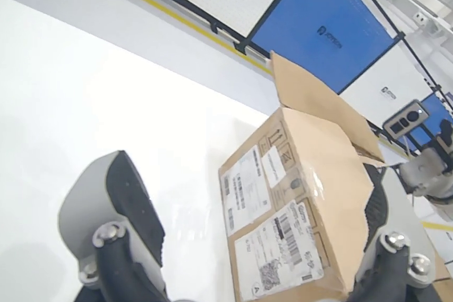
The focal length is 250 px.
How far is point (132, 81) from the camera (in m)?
0.42
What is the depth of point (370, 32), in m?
2.59
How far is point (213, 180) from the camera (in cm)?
40.6
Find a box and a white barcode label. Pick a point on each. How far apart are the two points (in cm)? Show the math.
Box: at (295, 188), depth ~ 28.1 cm
White barcode label: at (277, 258), depth ~ 27.3 cm
Gap in the image plane ~ 7.8 cm
Depth gap = 28.1 - 27.3 = 0.8 cm
Straight-line distance = sqrt(gap in the image plane**2 + depth gap**2) = sqrt(7.8**2 + 0.8**2) = 7.8 cm
